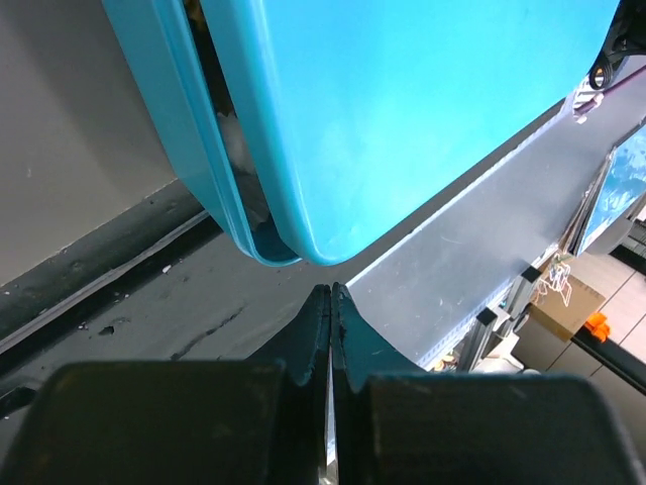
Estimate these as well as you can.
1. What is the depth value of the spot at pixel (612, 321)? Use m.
About 3.961m
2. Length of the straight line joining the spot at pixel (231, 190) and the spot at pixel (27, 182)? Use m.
About 0.075m
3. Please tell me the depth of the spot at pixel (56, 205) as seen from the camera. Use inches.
About 5.5in
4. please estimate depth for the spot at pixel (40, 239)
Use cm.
About 14.3cm
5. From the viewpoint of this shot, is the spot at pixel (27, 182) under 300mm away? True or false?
True
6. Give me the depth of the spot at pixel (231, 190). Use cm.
About 11.0cm
